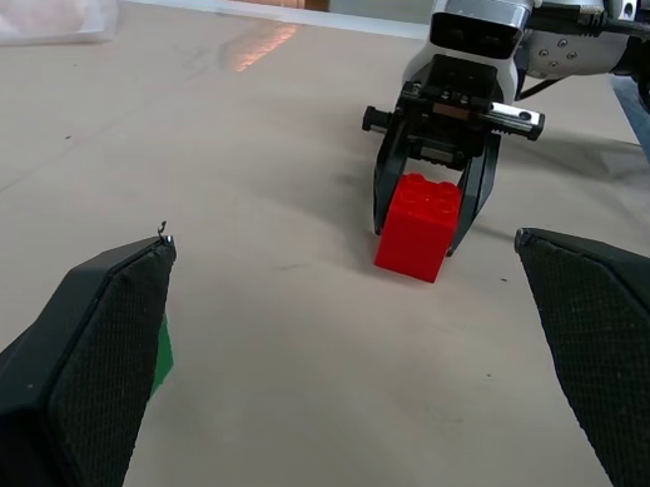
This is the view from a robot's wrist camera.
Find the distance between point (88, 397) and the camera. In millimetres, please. 63 millimetres
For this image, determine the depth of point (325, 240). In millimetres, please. 269 millimetres
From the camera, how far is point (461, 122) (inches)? 10.6 inches
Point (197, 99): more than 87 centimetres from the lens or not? no
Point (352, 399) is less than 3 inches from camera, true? no
